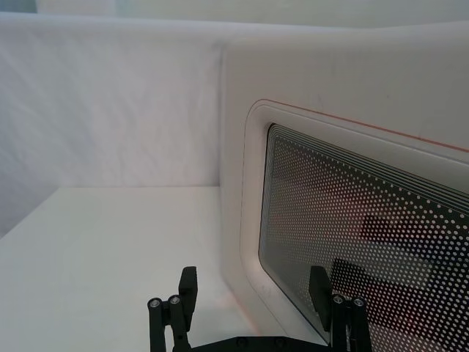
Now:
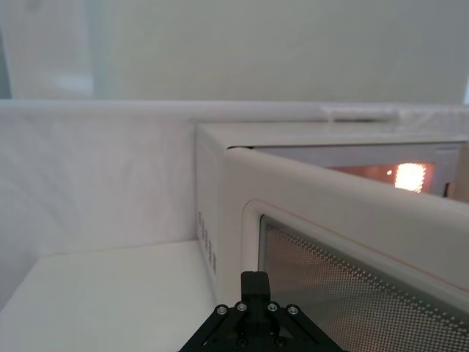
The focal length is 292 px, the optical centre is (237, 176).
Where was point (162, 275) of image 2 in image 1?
[173, 216]
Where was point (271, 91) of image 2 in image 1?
[319, 18]
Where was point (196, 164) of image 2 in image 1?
[220, 98]
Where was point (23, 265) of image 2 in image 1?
[44, 194]
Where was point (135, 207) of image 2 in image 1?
[154, 144]
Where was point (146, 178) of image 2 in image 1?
[165, 111]
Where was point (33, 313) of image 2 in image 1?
[37, 236]
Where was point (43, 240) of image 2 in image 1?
[61, 170]
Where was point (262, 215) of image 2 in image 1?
[271, 124]
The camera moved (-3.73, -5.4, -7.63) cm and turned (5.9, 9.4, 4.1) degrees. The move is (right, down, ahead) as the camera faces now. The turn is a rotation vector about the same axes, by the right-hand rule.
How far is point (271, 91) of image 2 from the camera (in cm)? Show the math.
In image 1: (319, 18)
Lens distortion: small
Corrected for the turn = (319, 18) rotated by (-5.9, -9.4, -4.1) degrees = (257, 55)
Parallax in y = 55 - 91 = -36 px
Pixels from centre = 55 - 176 = -121 px
Depth = (focal length × move down - pixels from centre × move ahead) / parallax = (292 × (-5.4) - (-121) × (-7.63)) / (-36) = (-1576.8 - 923.23) / (-36) = -2500.03 / (-36) = 69.4 cm
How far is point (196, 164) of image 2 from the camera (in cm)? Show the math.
In image 1: (220, 98)
Lens distortion: small
Corrected for the turn = (220, 98) rotated by (-5.9, -9.4, -4.1) degrees = (167, 131)
Parallax in y = 131 - 164 = -33 px
Pixels from centre = 131 - 176 = -45 px
Depth = (focal length × move down - pixels from centre × move ahead) / parallax = (292 × (-5.4) - (-45) × (-7.63)) / (-33) = (-1576.8 - 343.35) / (-33) = -1920.15 / (-33) = 58.2 cm
